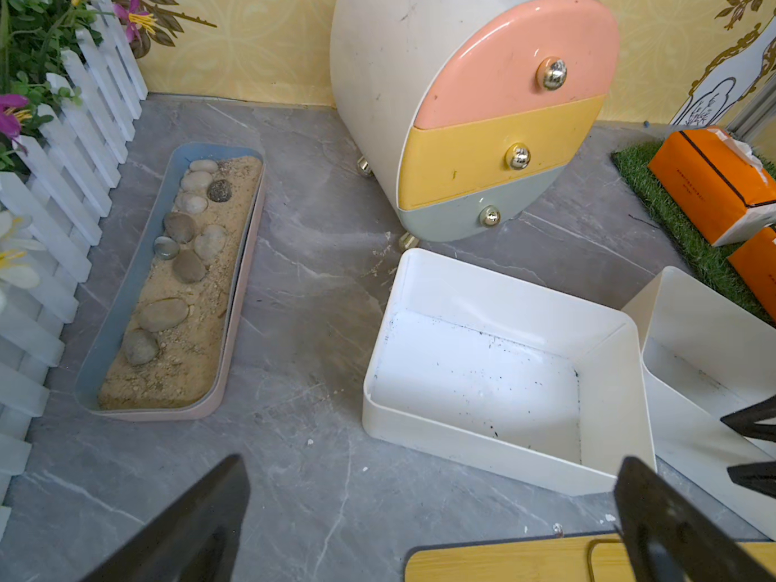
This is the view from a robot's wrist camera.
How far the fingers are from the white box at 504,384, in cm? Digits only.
29.2
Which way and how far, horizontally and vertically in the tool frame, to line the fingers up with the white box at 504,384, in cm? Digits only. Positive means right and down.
[7.6, 17.9]
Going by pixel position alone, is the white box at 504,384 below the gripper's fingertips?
no
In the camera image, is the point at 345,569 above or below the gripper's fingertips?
below
